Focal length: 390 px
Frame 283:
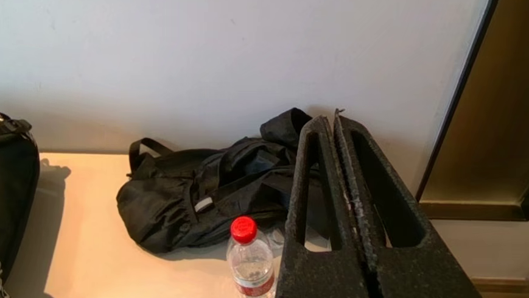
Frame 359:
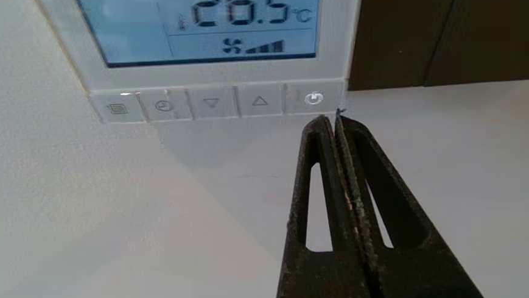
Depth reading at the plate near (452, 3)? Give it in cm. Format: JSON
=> {"value_cm": 10.8}
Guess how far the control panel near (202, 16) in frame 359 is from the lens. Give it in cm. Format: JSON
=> {"value_cm": 10.2}
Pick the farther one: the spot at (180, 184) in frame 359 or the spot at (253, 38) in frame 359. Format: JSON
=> {"value": "spot at (180, 184) in frame 359"}
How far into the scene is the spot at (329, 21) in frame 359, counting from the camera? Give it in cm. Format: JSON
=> {"value_cm": 10.4}
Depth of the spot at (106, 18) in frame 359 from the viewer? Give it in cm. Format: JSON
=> {"value_cm": 10.3}
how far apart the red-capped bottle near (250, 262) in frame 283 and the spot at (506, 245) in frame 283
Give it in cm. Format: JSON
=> {"value_cm": 95.1}
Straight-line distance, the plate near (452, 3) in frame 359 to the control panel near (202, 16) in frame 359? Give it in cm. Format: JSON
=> {"value_cm": 6.9}
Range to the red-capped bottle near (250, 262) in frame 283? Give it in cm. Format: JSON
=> {"value_cm": 53.0}
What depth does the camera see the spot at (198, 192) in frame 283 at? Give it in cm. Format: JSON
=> {"value_cm": 71.1}
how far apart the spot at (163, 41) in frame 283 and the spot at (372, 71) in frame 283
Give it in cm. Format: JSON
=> {"value_cm": 36.1}
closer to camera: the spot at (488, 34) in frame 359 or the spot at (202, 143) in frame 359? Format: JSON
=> {"value": "spot at (488, 34) in frame 359"}
